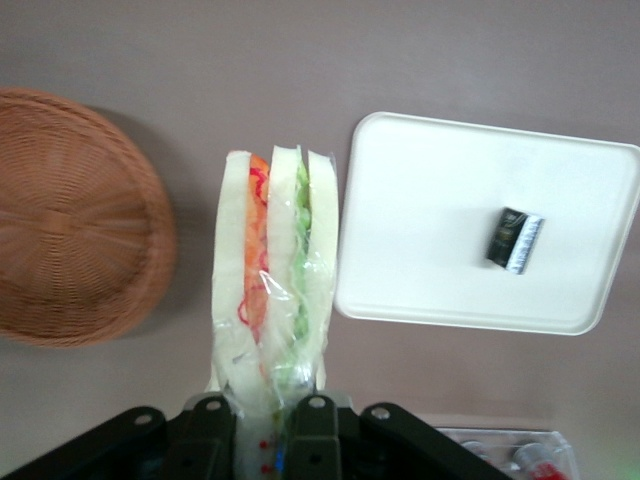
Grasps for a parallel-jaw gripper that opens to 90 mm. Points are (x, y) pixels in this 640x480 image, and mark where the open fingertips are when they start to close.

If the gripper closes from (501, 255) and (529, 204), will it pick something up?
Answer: No

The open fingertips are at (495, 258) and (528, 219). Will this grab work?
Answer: No

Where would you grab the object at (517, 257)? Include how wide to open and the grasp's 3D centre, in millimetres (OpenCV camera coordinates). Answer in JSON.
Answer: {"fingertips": [[485, 235], [538, 241]], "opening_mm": 72, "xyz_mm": [239, -8, 489]}

